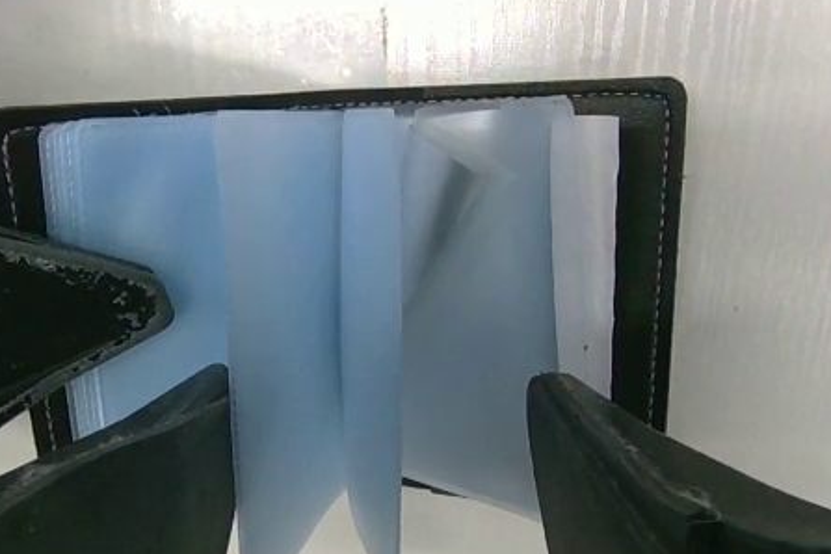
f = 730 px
### Fingertips: closer than 6 centimeters to the black card holder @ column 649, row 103?
[a] Yes [b] No
[b] No

